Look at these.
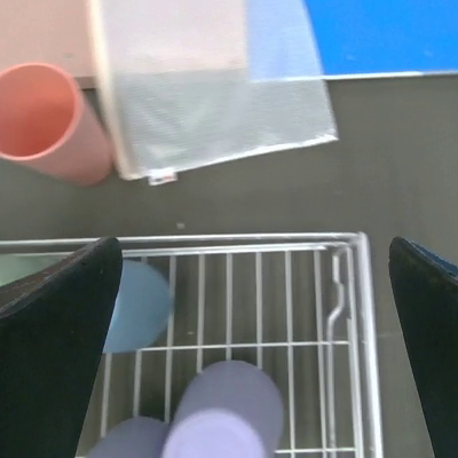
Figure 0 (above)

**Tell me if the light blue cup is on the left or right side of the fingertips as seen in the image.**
left

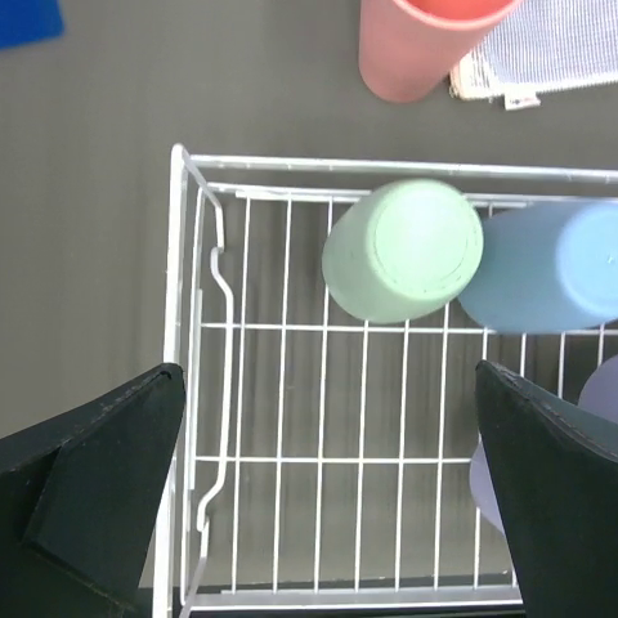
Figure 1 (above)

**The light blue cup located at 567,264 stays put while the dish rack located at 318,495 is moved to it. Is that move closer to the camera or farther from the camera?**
closer

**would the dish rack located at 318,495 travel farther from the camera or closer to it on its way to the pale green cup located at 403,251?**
closer

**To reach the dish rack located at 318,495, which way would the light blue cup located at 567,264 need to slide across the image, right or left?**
left

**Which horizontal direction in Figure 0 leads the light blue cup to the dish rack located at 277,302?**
right

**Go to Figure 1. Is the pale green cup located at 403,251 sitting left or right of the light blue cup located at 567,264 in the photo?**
left

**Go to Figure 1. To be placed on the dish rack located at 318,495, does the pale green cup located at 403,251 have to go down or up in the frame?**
down

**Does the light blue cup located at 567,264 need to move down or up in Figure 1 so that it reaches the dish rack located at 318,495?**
down

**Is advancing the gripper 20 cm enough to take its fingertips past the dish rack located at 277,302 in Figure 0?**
yes

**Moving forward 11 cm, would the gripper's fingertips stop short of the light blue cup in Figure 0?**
no

